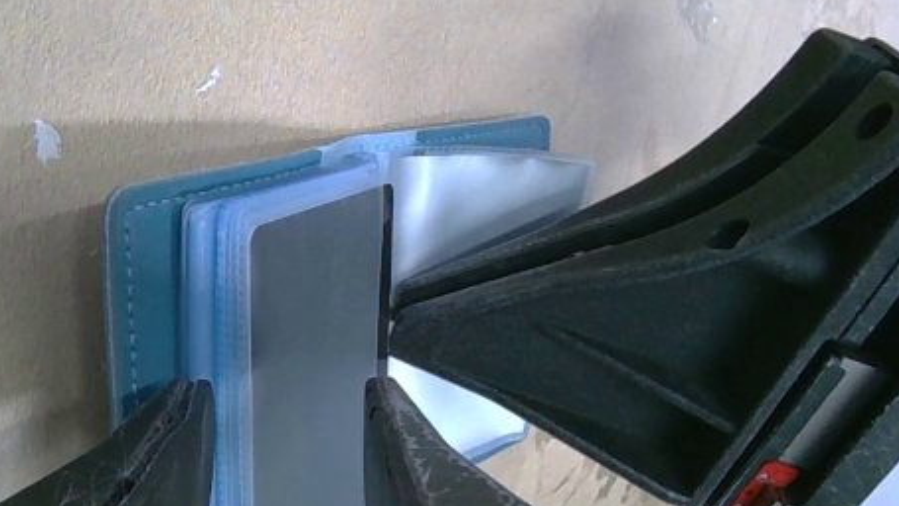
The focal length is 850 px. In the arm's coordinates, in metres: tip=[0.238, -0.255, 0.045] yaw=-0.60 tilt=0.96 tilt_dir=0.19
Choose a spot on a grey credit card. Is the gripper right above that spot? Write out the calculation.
Grey credit card: at (311, 309)
Spot straight below the gripper: (219, 372)
Gap right in the image ≈ 0.027 m
Gap up in the image ≈ 0.007 m
Image right, in the arm's axes = (cos(yaw), sin(yaw)) = (cos(-0.60), sin(-0.60)) = (0.825, -0.565)
Image up, in the arm's axes = (-sin(yaw), cos(yaw)) = (0.565, 0.825)
Move = gap right · image right + gap up · image up = 0.027 · (0.825, -0.565) + 0.007 · (0.565, 0.825) = (0.026, -0.009) m
New position = tip + move = (0.238, -0.255) + (0.026, -0.009) = (0.264, -0.264) m
Length of the move = √(0.026² + (-0.009)²) = 0.028 m
Lined up (within 0.02 m)? 0.028 ≥ 0.02, so no
